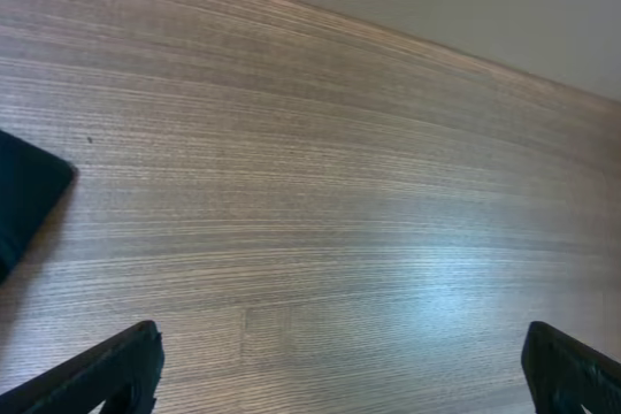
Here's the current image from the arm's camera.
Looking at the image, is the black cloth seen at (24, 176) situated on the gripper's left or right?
left

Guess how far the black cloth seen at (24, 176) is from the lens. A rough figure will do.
approximately 9 inches

